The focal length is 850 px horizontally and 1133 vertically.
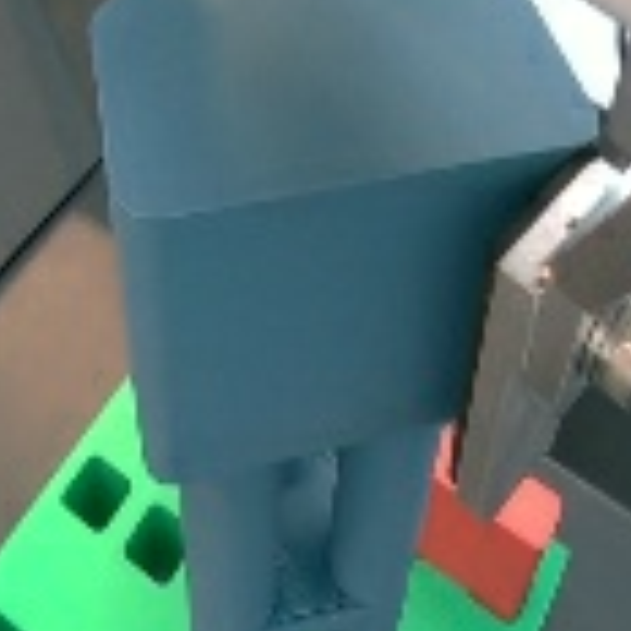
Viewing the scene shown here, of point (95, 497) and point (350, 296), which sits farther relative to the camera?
point (95, 497)

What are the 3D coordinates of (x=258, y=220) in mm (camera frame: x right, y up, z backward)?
(-8, 10, -122)

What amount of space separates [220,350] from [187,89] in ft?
0.099

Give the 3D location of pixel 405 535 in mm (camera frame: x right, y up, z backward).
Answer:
(20, -38, -191)

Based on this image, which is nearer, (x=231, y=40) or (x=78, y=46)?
(x=231, y=40)

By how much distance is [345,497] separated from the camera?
0.190 m

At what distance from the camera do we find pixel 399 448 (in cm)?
17.1

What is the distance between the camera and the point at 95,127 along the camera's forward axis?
0.597 meters

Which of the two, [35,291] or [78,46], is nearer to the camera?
[35,291]

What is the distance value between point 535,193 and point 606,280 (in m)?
0.025

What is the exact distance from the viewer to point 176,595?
1.268 feet

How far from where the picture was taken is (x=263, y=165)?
0.124 metres

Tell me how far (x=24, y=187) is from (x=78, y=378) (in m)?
0.113

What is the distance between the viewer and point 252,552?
0.177m

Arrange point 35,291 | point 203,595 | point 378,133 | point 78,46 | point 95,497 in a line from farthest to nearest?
point 78,46 > point 35,291 > point 95,497 > point 203,595 > point 378,133

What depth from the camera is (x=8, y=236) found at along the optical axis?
0.545m

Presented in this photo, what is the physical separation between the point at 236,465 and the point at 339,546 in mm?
54

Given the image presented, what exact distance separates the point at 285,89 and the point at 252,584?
87mm

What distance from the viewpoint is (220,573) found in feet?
0.587

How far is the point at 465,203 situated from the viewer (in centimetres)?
12.9

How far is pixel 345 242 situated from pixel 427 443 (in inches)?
2.19

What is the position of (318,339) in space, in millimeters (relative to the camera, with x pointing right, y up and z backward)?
(0, -3, -138)

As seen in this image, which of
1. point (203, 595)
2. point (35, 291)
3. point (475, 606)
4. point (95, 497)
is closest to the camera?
point (203, 595)
